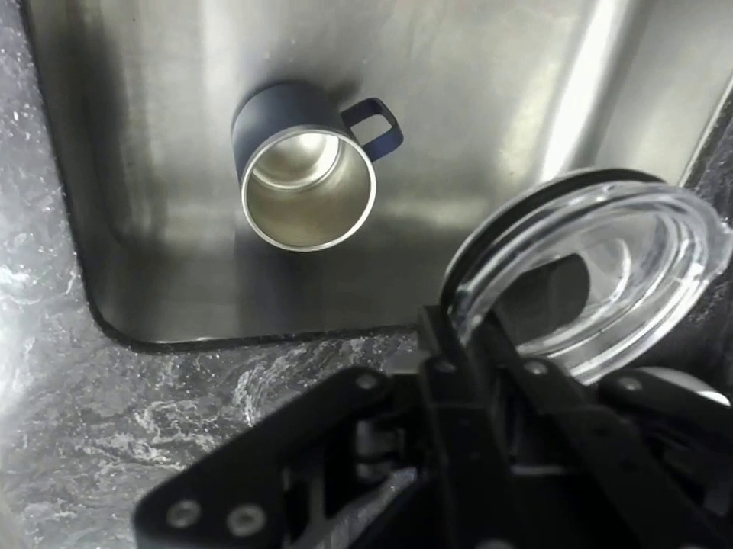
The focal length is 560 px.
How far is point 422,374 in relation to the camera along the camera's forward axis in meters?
0.126

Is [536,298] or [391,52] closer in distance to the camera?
[536,298]

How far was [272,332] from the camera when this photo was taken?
0.398m

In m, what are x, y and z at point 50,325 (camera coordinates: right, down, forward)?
(-0.186, 0.030, 0.327)

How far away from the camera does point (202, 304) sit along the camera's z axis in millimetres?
410

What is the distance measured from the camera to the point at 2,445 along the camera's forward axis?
373 mm

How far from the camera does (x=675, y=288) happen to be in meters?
0.188

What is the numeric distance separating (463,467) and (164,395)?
33.9 centimetres

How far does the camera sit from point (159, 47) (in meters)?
0.382

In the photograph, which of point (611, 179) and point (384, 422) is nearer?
point (384, 422)

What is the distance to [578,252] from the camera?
0.183 metres

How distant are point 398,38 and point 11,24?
0.264 meters

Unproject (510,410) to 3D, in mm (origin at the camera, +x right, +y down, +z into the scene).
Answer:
(33, 32, 130)

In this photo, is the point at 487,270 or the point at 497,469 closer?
the point at 497,469

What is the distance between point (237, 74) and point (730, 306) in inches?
18.84

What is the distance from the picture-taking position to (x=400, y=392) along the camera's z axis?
4.97 inches

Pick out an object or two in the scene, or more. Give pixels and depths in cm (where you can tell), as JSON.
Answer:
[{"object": "steel sink", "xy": [475, 84], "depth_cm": 45.9}, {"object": "open navy cup", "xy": [312, 175], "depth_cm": 43.7}, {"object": "clear round lid", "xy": [666, 252]}]

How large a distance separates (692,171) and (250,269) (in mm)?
355
